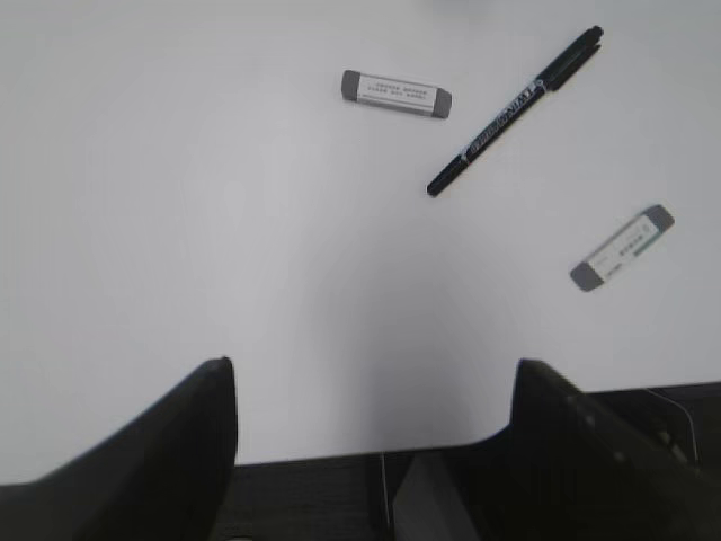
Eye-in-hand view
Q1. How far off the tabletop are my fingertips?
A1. 209 mm.

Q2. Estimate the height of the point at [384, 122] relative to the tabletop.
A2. 0 mm.

